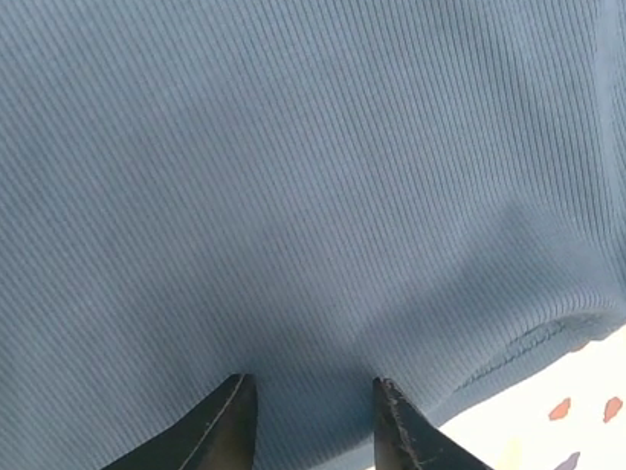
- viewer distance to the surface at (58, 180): 4.9 inches.
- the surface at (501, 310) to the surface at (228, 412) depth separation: 2.0 inches.
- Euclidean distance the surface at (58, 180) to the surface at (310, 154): 2.1 inches.
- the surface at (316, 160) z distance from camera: 5.4 inches.
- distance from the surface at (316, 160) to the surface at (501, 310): 2.7 inches.
